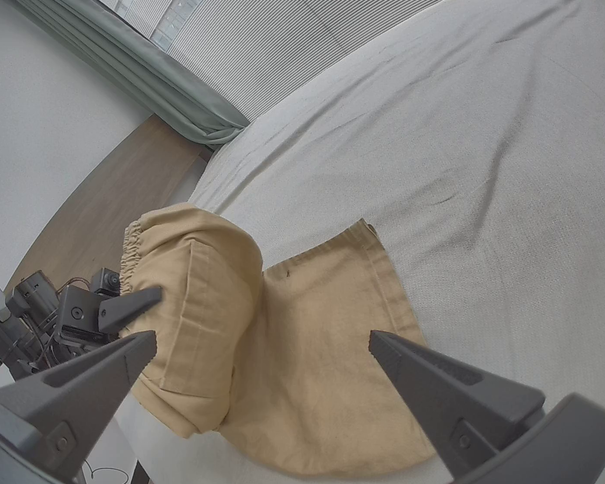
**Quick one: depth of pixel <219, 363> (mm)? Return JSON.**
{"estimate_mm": 161}

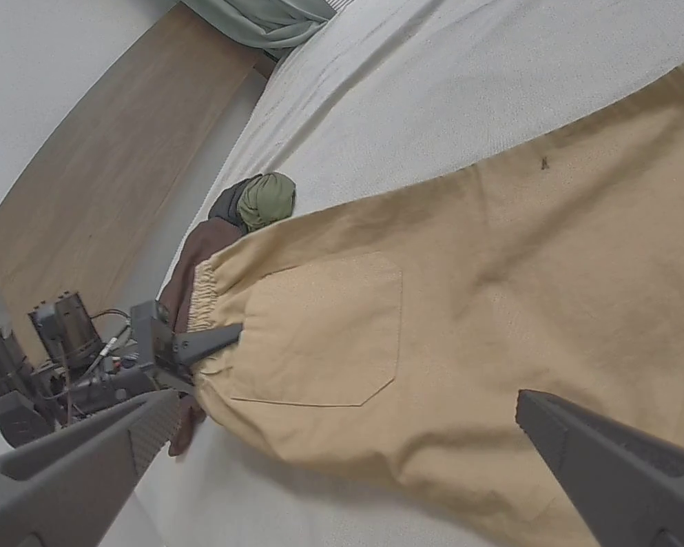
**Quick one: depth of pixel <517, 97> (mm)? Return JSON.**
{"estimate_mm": 281}

